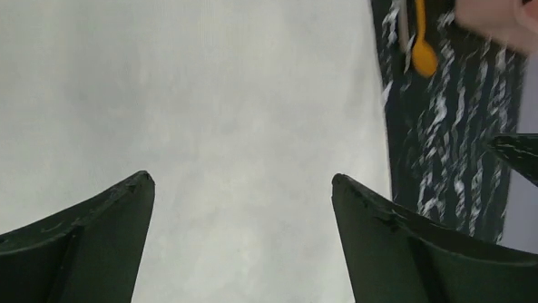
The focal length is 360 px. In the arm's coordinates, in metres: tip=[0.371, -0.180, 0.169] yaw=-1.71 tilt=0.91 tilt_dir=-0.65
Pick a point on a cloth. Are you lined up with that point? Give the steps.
Cloth: pixel (186, 48)
Going straight down, the gripper lands at: (139, 141)
Gap right in the picture ≈ 0.041 m
Gap up in the picture ≈ 0.076 m
Picture right, in the arm's axes = (cos(yaw), sin(yaw)) = (cos(-1.71), sin(-1.71)) = (-0.139, -0.990)
Picture up, in the arm's axes = (-sin(yaw), cos(yaw)) = (0.990, -0.139)
Move = gap right * picture right + gap up * picture up = 0.041 * (-0.139, -0.990) + 0.076 * (0.990, -0.139) = (0.070, -0.051) m
Goal = tip + move = (0.371, -0.180) + (0.070, -0.051) = (0.441, -0.231) m
Distance to move = sqrt(0.070^2 + (-0.051)^2) = 0.087 m
Lined up (within 0.02 m)? 0.087 >= 0.02, so no
